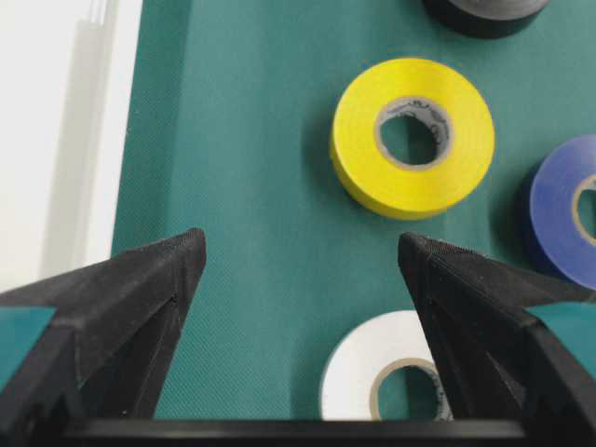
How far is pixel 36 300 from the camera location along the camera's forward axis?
0.343 feet

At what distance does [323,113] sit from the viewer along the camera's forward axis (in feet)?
0.951

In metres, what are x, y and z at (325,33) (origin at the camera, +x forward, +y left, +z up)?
(0.300, -0.019, 0.094)

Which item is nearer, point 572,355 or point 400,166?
point 572,355

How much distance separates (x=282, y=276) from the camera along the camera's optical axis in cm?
27.0

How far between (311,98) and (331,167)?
0.120 ft

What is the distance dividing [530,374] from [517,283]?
25 mm

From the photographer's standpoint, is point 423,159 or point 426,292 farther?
point 423,159

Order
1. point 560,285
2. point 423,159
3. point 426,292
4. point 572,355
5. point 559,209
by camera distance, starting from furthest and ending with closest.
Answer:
point 423,159
point 559,209
point 426,292
point 560,285
point 572,355

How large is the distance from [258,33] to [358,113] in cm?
7.0

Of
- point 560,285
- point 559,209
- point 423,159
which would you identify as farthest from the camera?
point 423,159

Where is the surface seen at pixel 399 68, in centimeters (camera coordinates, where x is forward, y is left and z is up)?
(27.7, -5.2, 7.0)

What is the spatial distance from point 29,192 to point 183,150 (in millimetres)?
73

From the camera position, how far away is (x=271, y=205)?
27.8 centimetres

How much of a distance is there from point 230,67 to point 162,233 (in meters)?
0.089

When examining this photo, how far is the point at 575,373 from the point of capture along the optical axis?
8.0 centimetres

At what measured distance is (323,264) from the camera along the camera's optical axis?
0.272m

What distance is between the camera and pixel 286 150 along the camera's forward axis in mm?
284

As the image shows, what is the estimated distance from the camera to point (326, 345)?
0.264 m

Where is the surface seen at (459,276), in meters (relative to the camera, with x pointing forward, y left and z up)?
(0.121, -0.035, -0.012)

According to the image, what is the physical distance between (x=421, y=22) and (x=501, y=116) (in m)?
0.064

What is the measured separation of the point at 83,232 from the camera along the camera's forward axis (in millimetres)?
264

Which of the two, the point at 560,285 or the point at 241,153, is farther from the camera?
the point at 241,153
